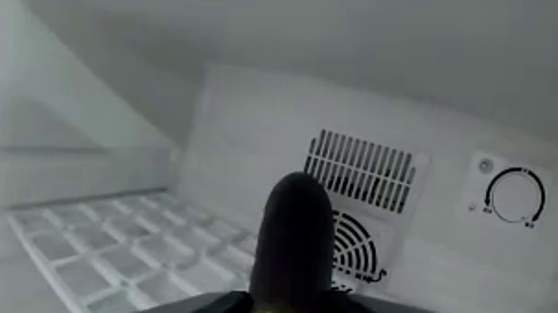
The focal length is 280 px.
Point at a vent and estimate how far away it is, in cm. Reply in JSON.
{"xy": [367, 172], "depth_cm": 21.1}
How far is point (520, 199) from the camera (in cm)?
16.4
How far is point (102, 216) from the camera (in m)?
0.186
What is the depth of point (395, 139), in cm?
20.2
